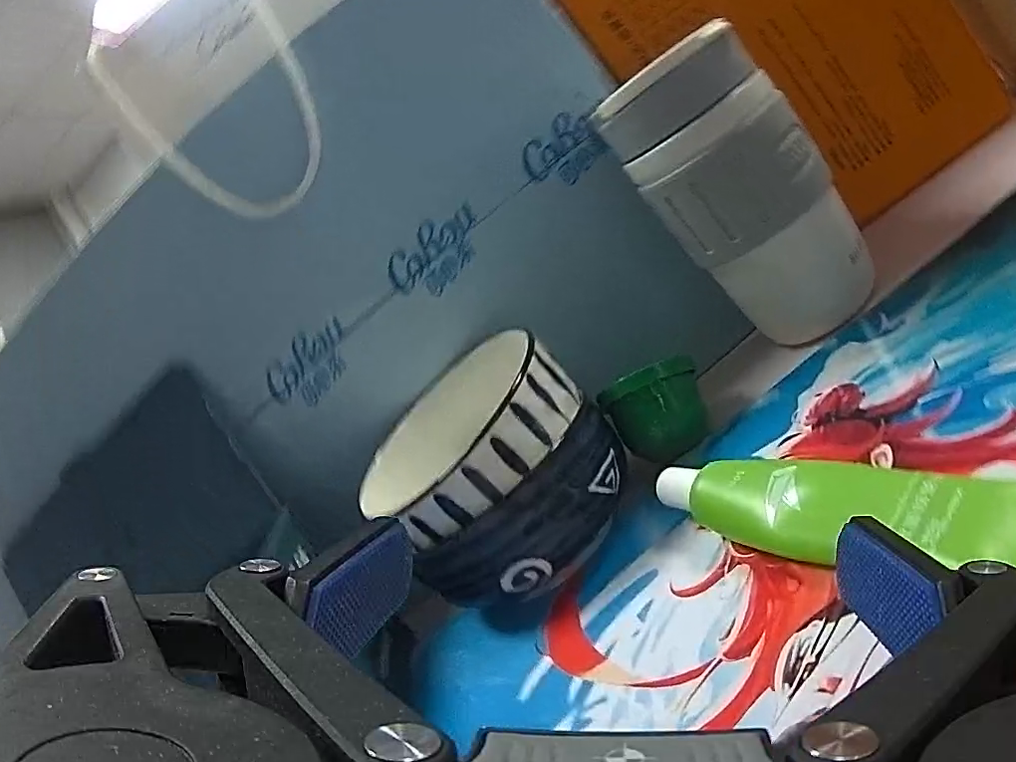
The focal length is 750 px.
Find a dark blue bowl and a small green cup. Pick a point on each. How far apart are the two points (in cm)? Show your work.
Dark blue bowl: pixel (538, 534), depth ≈ 27.5 cm
Small green cup: pixel (654, 408), depth ≈ 32.0 cm
Gap across the image ≈ 6.4 cm
Depth gap = 32.0 - 27.5 = 4.5 cm
Distance = sqrt(gap across the image^2 + depth gap^2) = sqrt(6.4^2 + 4.5^2) = 7.8 cm
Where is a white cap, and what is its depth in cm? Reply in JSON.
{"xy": [676, 480], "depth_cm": 26.7}
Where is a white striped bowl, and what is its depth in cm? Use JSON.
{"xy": [494, 417], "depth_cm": 27.1}
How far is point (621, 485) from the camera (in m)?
0.305
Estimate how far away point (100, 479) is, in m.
0.331
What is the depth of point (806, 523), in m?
0.209
